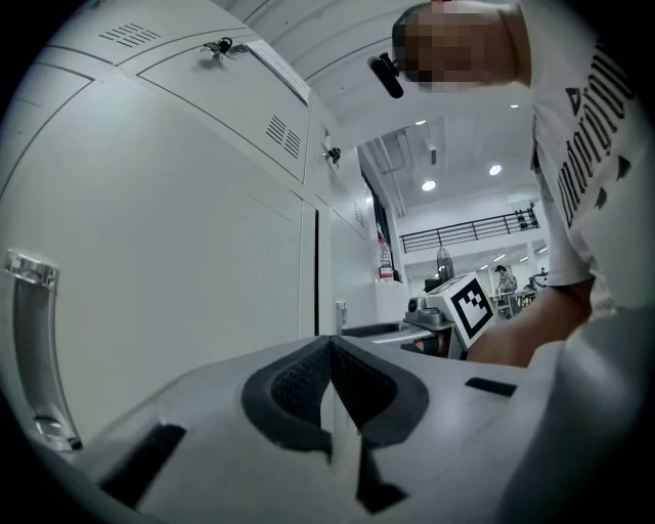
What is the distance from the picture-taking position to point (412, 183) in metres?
4.858

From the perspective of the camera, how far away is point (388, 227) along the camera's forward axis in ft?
17.579

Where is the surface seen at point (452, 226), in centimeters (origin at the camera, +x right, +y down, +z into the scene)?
(473.8, -125.5, 487.3)

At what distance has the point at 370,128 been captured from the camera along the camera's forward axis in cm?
112.3

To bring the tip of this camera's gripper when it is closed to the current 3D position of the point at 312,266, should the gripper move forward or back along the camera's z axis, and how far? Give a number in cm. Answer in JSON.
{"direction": "forward", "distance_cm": 10.2}

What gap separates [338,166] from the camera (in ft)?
1.181

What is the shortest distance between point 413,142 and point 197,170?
5402mm

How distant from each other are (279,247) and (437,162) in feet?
19.976

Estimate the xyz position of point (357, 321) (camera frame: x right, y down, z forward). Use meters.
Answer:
(0.061, 0.129, 0.304)

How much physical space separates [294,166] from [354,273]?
238mm

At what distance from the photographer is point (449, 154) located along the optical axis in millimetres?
3528

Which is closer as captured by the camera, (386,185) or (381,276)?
(381,276)

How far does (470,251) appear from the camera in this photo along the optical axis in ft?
14.477

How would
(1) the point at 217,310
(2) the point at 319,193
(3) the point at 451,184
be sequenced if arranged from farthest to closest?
(3) the point at 451,184
(2) the point at 319,193
(1) the point at 217,310

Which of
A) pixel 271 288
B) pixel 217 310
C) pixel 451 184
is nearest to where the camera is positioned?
pixel 217 310

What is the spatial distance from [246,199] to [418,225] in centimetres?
668.6

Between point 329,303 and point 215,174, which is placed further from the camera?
point 329,303

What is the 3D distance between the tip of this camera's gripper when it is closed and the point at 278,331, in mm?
71

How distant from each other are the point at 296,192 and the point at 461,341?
273mm

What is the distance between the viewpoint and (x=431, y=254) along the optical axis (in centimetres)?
517.5

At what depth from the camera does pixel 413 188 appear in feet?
16.633

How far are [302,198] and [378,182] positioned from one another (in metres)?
5.047

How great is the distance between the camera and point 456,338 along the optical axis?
123mm

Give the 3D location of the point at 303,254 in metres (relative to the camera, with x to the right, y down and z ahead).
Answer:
(-0.032, -0.007, 0.200)

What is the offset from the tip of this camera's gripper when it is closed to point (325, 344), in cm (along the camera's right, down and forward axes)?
(-0.9, 0.5, -1.2)

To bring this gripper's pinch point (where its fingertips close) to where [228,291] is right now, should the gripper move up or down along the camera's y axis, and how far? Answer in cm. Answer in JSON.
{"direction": "up", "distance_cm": 2.8}

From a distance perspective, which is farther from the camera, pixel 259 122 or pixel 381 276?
pixel 381 276
